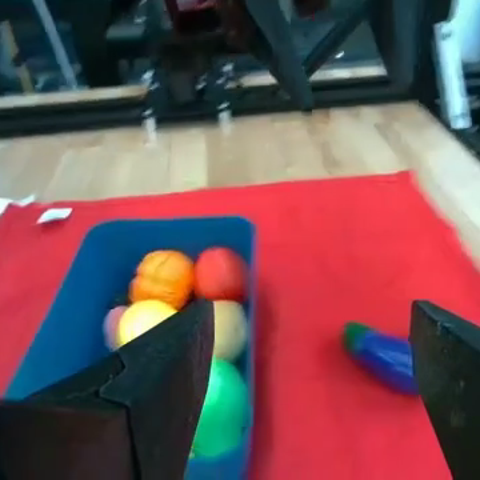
In the pointing direction, the distance still to close between the jaws and the purple eggplant is 140 mm.
Measured against the red cloth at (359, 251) and the yellow plastic toy lemon at (143, 315), the gripper tips sit closer to the yellow plastic toy lemon.
With respect to the gripper tips, the lateral displacement of the purple eggplant is 58 mm right.
Per the wrist feed, pointing the jaws at the purple eggplant needs a move down.
